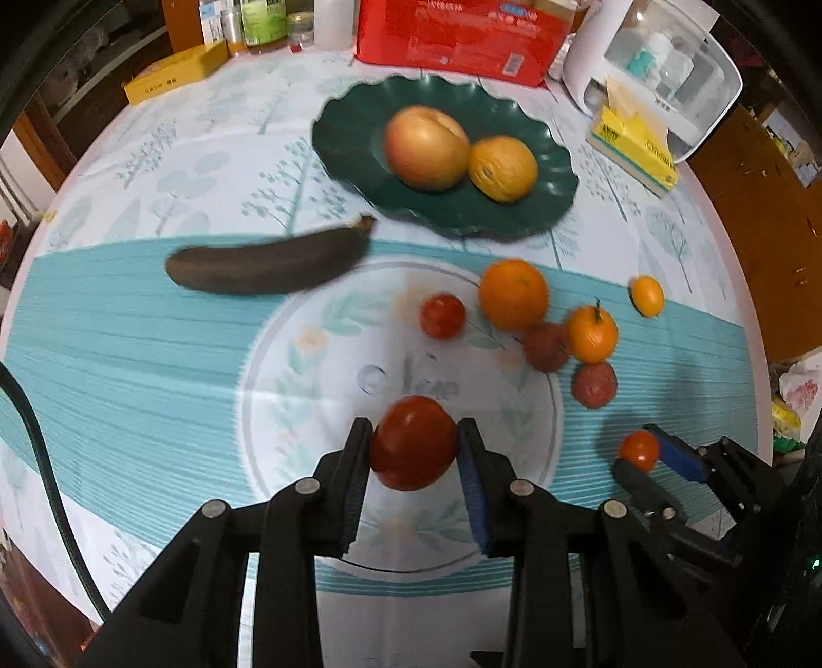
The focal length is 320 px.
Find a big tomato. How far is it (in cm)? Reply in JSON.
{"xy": [413, 441], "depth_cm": 10.3}
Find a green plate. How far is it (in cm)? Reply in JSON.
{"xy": [539, 205], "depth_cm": 22.6}
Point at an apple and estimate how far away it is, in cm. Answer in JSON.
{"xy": [426, 146], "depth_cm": 17.5}
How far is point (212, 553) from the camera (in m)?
0.047
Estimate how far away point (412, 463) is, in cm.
10.2
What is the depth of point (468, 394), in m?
0.186
